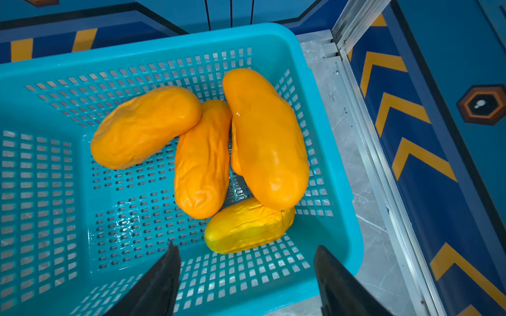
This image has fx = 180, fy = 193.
### In a NumPy image array indexed as img[row, col] with row 0 at the top, is the row index of the mangoes smaller than that of the greenish mango?
A: yes
B: no
A

### If the items were numbered upward starting from the bottom of the picture, which of the greenish mango or the mangoes gets the smaller number?
A: the greenish mango
B: the mangoes
A

